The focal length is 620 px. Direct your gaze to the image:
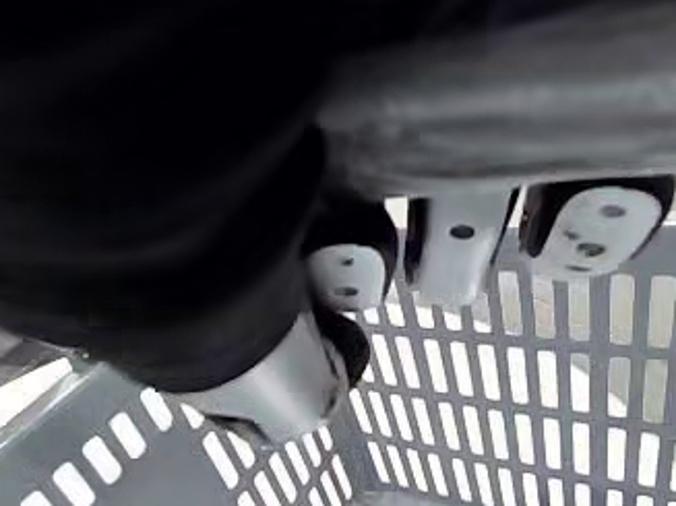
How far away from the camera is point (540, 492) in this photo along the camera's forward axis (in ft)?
1.053

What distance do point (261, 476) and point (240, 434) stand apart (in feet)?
0.748

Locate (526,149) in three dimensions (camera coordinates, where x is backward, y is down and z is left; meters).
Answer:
(-0.067, -0.011, -0.020)

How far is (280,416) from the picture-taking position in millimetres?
95

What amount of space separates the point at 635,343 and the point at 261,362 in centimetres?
22.1

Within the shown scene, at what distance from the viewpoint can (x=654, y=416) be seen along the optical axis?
10.59 inches

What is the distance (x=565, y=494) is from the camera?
0.314 meters

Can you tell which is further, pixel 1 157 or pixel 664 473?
pixel 664 473

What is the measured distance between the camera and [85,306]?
0.208 feet

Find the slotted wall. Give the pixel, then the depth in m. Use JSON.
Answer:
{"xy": [584, 409], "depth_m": 0.285}

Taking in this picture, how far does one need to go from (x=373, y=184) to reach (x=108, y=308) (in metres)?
0.034

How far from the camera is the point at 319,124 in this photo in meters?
0.069

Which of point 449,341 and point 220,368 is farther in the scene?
point 449,341

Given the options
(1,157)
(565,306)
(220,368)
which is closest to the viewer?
(1,157)

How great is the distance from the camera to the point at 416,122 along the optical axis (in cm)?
6.8

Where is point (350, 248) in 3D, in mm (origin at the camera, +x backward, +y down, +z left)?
(-88, 0, -2)

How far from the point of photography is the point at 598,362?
0.881ft

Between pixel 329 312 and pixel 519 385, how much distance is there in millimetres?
219
